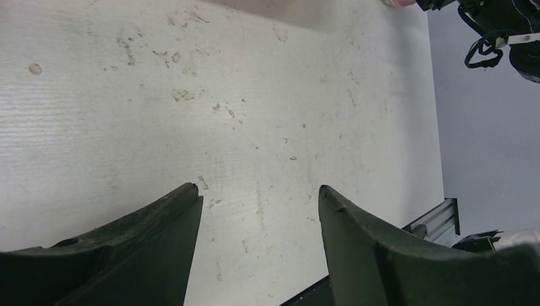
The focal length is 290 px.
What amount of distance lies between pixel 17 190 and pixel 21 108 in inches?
2.01

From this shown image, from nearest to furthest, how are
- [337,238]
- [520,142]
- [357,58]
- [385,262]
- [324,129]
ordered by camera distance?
[385,262] < [337,238] < [324,129] < [357,58] < [520,142]

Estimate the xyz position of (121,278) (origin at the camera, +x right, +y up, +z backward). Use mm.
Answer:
(-37, -31, -70)

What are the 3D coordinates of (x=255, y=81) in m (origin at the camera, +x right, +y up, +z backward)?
(-0.015, 0.076, -0.308)

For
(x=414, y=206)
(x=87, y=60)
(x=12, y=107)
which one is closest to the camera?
(x=12, y=107)

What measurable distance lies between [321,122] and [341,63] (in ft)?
0.338

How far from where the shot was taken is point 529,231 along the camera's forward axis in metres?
0.385

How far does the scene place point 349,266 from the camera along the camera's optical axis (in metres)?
0.090

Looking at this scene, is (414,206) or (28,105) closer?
(28,105)

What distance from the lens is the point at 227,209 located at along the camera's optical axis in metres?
0.275

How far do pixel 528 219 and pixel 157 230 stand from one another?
31.47 inches

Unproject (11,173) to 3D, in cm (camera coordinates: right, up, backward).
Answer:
(-15.7, -1.2, -17.2)

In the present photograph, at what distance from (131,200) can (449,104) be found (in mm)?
733

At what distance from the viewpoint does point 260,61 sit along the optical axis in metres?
0.313

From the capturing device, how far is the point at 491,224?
0.666 meters

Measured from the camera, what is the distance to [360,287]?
7.9cm

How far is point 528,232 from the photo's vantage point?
0.383 metres

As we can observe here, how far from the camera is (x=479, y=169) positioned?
66.7cm

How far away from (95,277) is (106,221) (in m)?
0.167

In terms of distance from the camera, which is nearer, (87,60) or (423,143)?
(87,60)

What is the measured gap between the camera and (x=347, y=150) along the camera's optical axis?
1.369 feet
